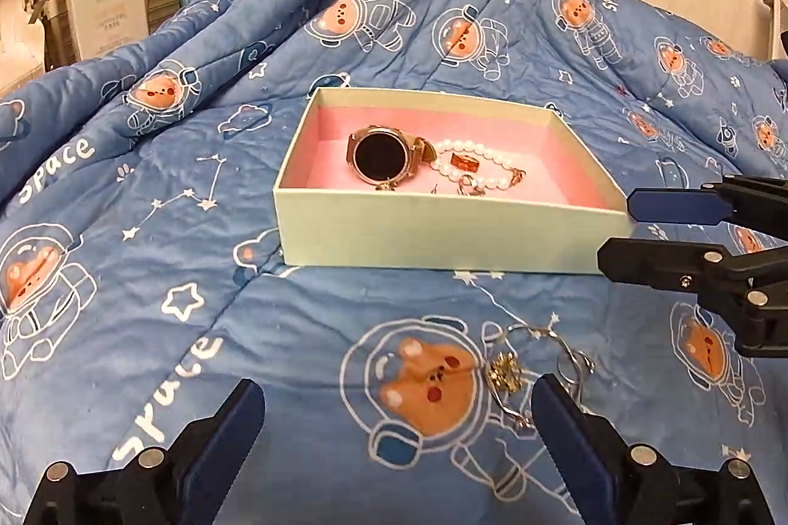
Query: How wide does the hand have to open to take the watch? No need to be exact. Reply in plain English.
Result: I'd estimate 45 mm.
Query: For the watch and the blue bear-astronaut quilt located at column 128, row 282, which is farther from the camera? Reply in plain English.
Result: I think the watch.
